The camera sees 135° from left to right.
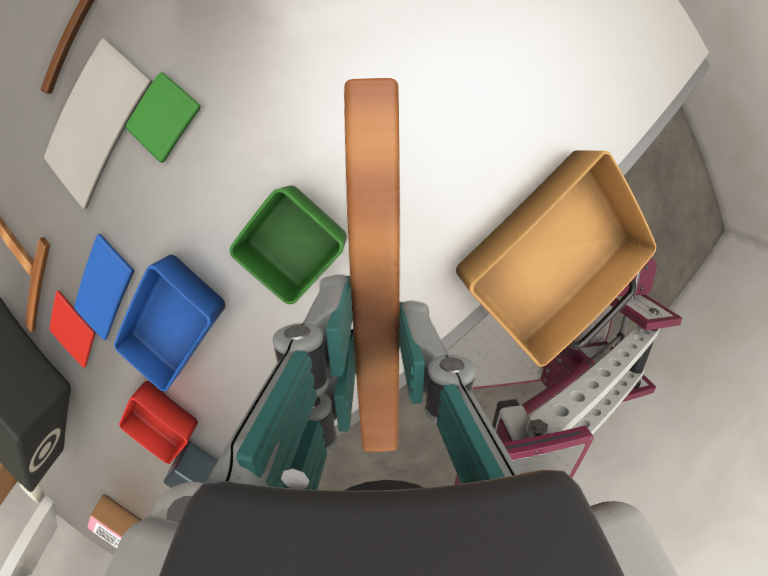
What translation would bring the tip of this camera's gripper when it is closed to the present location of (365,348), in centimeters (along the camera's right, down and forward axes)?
(-0.5, 0.5, 0.8)

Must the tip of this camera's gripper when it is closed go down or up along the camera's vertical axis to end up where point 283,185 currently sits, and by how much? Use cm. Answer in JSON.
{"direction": "up", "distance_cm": 10.8}

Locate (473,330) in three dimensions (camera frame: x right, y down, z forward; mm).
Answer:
(284, 135, 1006)

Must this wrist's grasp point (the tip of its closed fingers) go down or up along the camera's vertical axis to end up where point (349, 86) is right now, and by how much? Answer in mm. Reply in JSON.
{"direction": "up", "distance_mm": 93}

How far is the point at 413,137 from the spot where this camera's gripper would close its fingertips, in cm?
18.8

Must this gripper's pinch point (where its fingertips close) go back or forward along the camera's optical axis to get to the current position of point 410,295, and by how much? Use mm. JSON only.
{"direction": "forward", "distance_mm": 168}

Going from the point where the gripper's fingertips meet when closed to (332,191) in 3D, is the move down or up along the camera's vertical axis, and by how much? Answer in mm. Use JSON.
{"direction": "up", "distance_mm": 102}

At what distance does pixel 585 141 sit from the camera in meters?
0.249

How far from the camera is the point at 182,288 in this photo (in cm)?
25.2

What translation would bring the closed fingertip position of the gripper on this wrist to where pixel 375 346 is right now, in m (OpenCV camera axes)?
(-0.001, 0.004, 0.008)

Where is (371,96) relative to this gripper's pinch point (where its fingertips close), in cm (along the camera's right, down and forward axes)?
(-0.1, -8.9, -2.9)

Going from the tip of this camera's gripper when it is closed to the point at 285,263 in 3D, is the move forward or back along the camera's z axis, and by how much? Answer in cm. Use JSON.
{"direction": "forward", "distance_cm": 14.9}

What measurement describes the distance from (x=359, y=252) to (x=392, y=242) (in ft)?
0.043

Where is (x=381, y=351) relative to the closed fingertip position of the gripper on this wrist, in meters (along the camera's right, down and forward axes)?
(0.002, 0.006, 0.009)

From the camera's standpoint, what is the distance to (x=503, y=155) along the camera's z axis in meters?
0.255

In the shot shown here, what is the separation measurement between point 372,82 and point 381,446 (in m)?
0.171

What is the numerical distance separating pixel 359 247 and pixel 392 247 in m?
0.013

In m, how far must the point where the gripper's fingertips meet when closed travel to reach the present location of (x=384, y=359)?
0.015

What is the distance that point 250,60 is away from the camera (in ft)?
0.708

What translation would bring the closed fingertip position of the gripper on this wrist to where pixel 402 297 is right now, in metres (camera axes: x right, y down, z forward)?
(0.020, -0.012, 0.168)
